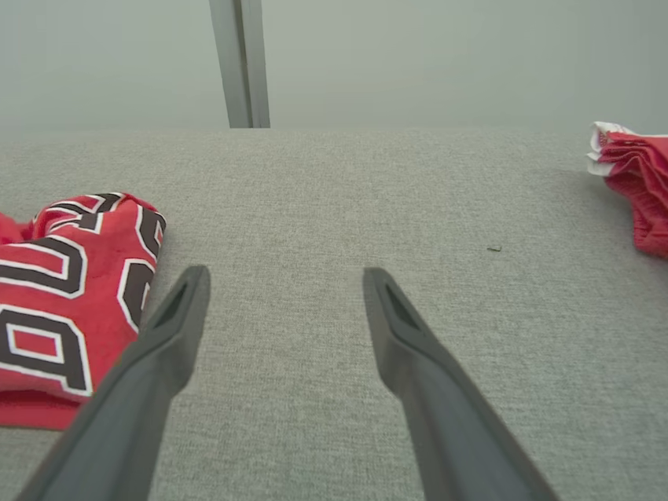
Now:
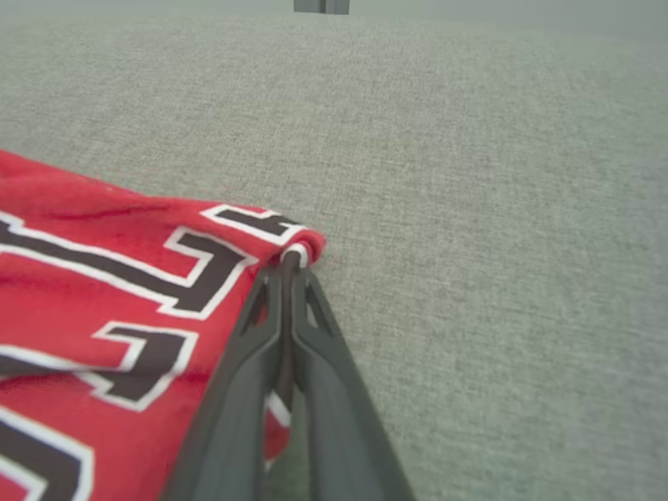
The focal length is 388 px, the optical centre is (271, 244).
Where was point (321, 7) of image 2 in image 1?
[250, 121]
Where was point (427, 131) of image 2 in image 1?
[290, 186]
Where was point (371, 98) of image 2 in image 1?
[262, 173]
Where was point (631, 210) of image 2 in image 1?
[386, 210]
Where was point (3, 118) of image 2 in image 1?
[43, 201]
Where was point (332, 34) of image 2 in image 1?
[243, 141]
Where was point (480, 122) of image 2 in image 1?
[319, 179]
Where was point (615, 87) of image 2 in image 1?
[398, 155]
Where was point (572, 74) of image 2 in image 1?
[376, 151]
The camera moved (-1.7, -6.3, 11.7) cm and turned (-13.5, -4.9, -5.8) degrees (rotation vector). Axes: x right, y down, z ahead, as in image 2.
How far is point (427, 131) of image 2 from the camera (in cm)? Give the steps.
Same point in image 1: (290, 186)
Lens distortion: small
Corrected for the turn = (290, 186) rotated by (13.5, 4.9, 5.8) degrees = (337, 91)
Shift in x = 337 − 427 = -90 px
Pixels from centre = 337 − 271 = 66 px
Depth = (focal length × move right − pixels from centre × move ahead) / shift = (388 × (-1.7) − 66 × 11.7) / (-90) = (-659.6 − 772.2) / (-90) = -1431.8 / (-90) = 15.9 cm
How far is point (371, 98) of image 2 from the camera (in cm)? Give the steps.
Same point in image 1: (262, 173)
Lens distortion: small
Corrected for the turn = (262, 173) rotated by (13.5, 4.9, 5.8) degrees = (309, 73)
Shift in x = 309 − 371 = -62 px
Pixels from centre = 309 − 271 = 38 px
Depth = (focal length × move right − pixels from centre × move ahead) / shift = (388 × (-1.7) − 38 × 11.7) / (-62) = (-659.6 − 444.6) / (-62) = -1104.2 / (-62) = 17.8 cm
